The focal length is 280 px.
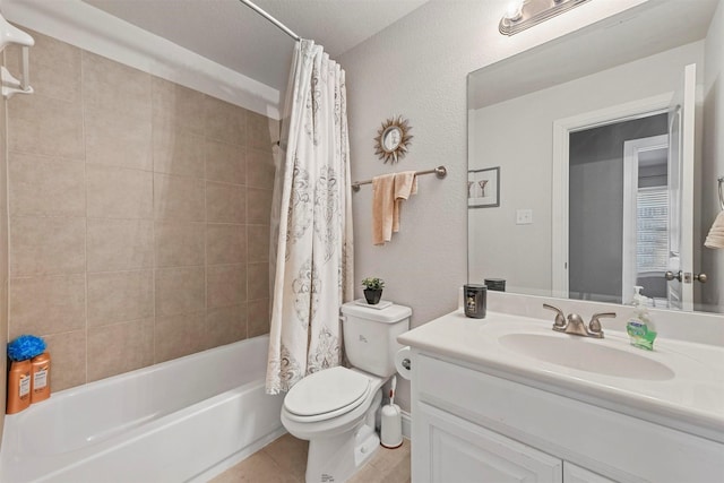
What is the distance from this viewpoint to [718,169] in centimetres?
87

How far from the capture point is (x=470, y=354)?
2.66 ft

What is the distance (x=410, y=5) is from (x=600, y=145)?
119 centimetres

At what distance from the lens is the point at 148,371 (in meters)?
1.64

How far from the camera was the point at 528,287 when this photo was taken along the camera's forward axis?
3.99 feet

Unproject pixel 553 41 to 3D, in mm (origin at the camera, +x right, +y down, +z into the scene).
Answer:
(785, -820, 1155)

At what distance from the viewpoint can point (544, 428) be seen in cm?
71

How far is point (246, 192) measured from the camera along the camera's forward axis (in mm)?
2174

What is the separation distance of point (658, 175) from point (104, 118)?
254 centimetres

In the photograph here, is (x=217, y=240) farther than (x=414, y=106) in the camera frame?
Yes

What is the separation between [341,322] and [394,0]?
180cm

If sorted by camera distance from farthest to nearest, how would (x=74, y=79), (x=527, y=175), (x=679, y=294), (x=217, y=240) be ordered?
(x=217, y=240) > (x=74, y=79) > (x=527, y=175) > (x=679, y=294)

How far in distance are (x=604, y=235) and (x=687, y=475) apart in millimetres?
733

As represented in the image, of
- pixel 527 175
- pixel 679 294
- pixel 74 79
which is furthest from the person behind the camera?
pixel 74 79

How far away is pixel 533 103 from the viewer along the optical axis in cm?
122

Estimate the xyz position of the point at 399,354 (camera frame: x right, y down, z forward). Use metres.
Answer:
(0.17, 0.50, 1.24)

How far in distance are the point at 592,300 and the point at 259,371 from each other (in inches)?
82.0

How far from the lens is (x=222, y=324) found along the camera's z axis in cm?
203

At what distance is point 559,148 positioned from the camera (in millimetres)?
1143

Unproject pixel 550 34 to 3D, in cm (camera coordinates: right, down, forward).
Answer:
(78, -86, 117)

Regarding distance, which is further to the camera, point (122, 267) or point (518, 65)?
point (122, 267)

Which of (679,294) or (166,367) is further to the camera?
(166,367)

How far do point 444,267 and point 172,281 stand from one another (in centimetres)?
168
